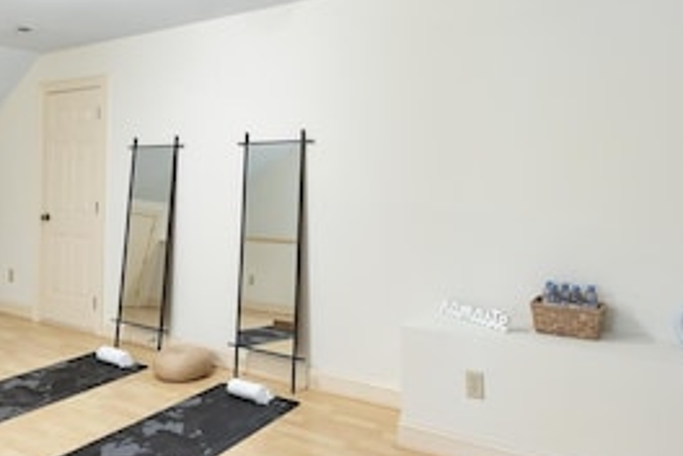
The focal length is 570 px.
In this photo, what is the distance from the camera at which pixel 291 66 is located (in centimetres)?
366

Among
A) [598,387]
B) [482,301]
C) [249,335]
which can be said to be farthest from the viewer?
[249,335]

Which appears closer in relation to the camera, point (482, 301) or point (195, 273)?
point (482, 301)

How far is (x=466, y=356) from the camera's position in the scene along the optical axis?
9.31 ft

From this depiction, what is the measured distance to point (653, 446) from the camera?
2.49m

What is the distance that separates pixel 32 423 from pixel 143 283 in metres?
1.50

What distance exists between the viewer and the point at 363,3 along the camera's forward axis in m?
3.36

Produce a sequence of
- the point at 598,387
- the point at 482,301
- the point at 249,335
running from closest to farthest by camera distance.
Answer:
the point at 598,387 < the point at 482,301 < the point at 249,335

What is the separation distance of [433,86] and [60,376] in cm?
307

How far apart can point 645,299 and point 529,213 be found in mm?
640

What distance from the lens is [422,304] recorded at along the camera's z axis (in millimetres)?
3317

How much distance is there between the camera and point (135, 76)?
4395 millimetres

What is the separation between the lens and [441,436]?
9.55 ft

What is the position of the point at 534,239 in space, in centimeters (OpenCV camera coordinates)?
(97, 3, 299)

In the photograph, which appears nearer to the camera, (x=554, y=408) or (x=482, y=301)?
(x=554, y=408)

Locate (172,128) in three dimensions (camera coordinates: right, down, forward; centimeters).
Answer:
(-133, -80, 425)

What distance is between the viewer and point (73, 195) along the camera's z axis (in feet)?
16.0

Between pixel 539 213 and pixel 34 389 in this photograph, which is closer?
pixel 539 213

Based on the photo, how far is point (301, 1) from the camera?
11.7 ft

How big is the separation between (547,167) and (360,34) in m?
1.35

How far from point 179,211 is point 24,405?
1621mm

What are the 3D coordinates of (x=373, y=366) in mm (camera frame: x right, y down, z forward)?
(170, 795, 3512)

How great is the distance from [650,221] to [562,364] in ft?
2.56
